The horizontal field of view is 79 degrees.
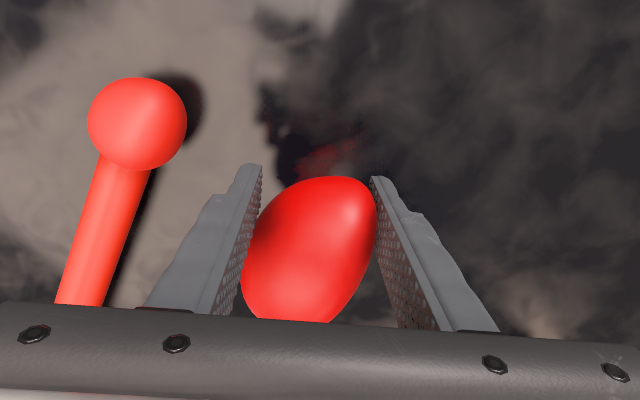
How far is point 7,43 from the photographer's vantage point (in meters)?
0.23

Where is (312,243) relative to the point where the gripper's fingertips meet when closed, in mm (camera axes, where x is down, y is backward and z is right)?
(23, 43, 0)

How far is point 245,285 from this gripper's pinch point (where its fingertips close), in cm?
6.1

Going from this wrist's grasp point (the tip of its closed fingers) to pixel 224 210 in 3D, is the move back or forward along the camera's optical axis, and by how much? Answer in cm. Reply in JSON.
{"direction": "back", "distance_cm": 6.4}

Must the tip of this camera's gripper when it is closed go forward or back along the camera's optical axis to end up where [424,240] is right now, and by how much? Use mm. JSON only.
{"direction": "back", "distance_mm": 67}

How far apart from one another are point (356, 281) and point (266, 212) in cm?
5.2

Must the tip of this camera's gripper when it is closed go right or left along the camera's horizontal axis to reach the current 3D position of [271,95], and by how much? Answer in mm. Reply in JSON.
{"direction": "left", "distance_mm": 28}

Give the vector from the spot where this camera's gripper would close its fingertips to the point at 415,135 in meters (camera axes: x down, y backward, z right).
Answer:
(-0.038, -0.050, 0.066)

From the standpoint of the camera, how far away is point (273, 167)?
0.866ft

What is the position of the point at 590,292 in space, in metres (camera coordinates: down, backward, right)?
(0.074, -0.313, 0.218)

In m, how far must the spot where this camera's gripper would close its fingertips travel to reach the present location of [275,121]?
0.07

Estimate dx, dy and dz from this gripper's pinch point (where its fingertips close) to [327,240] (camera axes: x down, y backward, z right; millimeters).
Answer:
(22, 44, 6)

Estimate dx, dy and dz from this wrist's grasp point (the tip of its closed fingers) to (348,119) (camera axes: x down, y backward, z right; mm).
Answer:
(-48, -45, 21)

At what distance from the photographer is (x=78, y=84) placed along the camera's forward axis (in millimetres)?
239

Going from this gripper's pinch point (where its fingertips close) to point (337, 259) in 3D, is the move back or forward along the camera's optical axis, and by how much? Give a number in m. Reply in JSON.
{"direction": "back", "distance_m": 0.044}

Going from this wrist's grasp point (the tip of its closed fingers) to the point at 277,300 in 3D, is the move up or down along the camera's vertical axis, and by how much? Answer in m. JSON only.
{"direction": "down", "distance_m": 0.049}

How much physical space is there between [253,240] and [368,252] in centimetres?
5.3

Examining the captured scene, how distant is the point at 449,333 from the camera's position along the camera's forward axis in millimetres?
80

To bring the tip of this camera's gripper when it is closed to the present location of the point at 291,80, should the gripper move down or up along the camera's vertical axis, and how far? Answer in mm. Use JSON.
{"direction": "up", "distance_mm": 70}

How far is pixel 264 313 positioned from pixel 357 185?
0.07 meters
